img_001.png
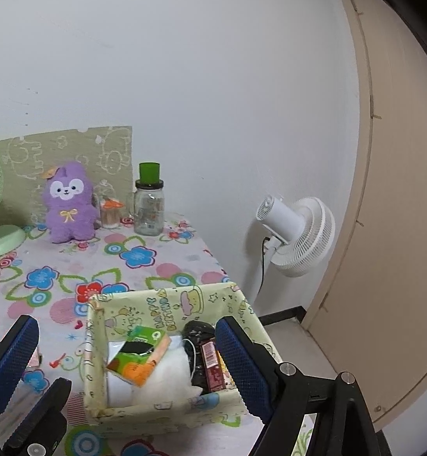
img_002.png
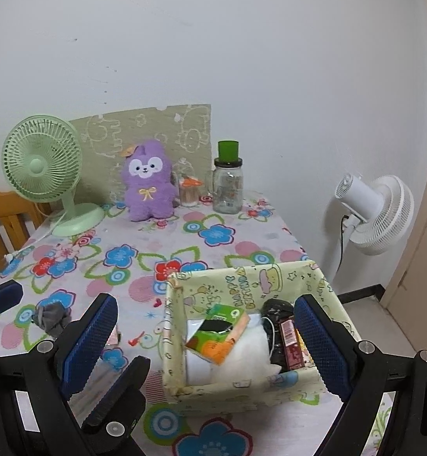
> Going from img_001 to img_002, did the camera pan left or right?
Left
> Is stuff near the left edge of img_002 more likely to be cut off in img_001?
Yes
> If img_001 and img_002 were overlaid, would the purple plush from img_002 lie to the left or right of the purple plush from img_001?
Right
